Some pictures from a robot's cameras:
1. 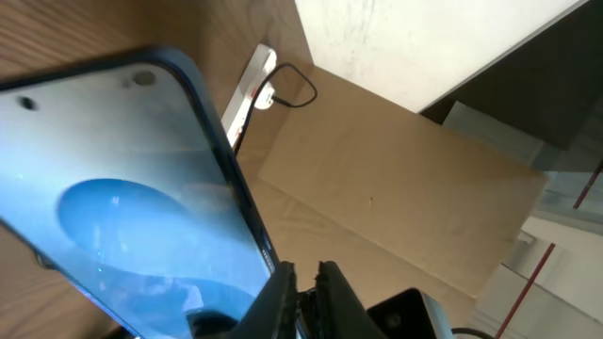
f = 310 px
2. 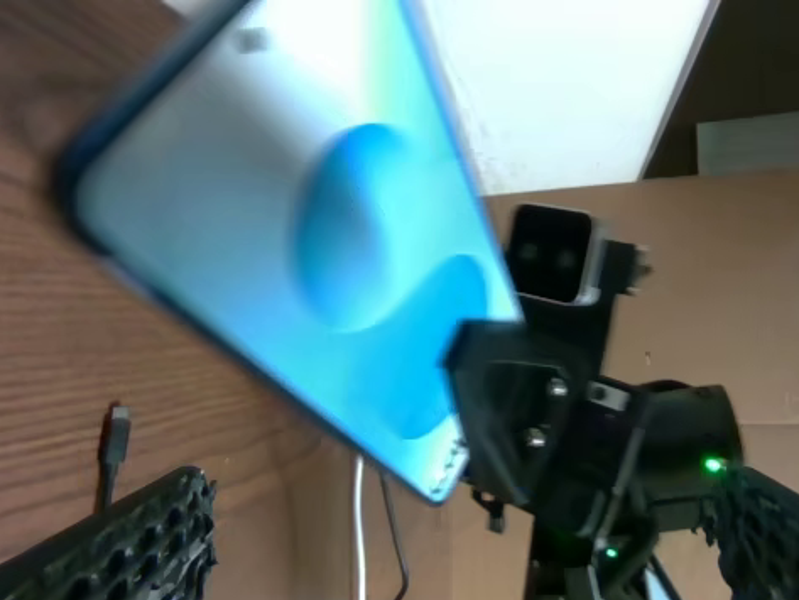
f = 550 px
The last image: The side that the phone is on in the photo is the left.
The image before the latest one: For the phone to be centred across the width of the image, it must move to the right.
